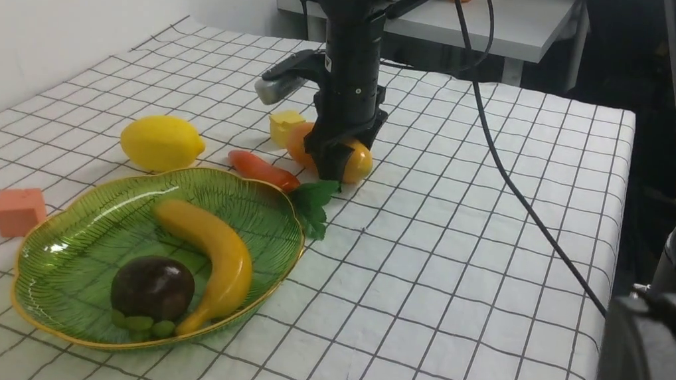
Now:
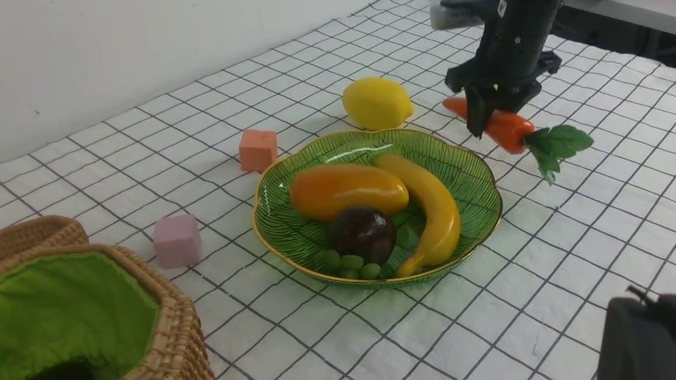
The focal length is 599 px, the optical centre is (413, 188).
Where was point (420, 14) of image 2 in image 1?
[209, 43]
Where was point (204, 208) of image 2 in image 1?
out of view
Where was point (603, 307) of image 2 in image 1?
[413, 321]
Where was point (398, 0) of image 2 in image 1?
[185, 31]
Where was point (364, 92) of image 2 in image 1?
[145, 133]
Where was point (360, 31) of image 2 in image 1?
[143, 66]
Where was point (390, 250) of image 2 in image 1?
[186, 302]
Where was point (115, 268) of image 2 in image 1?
out of view
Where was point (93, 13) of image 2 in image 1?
out of view
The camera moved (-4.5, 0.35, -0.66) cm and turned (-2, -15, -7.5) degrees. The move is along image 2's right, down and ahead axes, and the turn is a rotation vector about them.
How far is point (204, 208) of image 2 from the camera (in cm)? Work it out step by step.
Same point in image 1: out of view, so can't triangulate
Estimated depth ≈ 65.6 cm
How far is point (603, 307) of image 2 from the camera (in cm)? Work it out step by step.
Same point in image 1: (413, 321)
Lens distortion: small
With the camera's turn undone = (413, 321) rotated by (2, 15, 7.5) degrees = (556, 312)
Shift in x = 556 - 603 = -47 px
Pixels from centre = 556 - 413 = 143 px
Depth = (focal length × move right - pixels from centre × move ahead) / shift = (599 × (-4.5) - 143 × (-0.66)) / (-47) = (-2695.5 - (-94.38)) / (-47) = -2601.12 / (-47) = 55.3 cm
